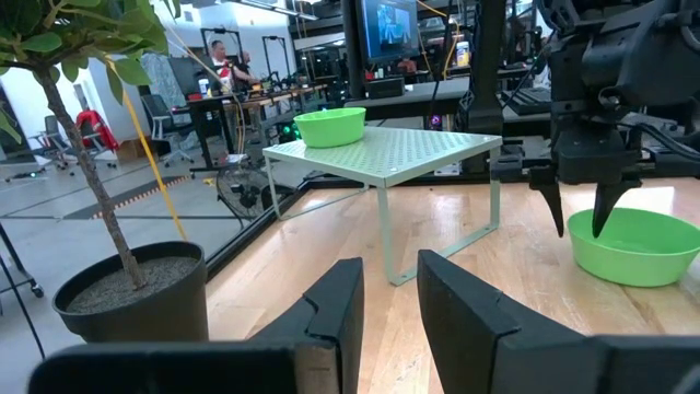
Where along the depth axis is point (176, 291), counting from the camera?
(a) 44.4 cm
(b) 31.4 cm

(b) 31.4 cm

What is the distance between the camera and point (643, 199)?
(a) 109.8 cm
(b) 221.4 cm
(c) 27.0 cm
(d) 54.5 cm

(d) 54.5 cm

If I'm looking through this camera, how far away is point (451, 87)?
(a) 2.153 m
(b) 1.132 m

(b) 1.132 m

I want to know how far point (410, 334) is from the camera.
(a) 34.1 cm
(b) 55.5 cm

(a) 34.1 cm

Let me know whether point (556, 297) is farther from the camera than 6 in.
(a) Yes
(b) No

(a) Yes

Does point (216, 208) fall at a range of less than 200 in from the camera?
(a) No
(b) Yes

(b) Yes

